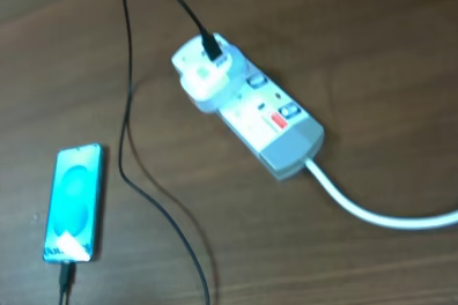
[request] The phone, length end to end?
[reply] 6 inches, roughly.
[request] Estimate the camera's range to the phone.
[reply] Roughly 18 inches from the viewpoint.
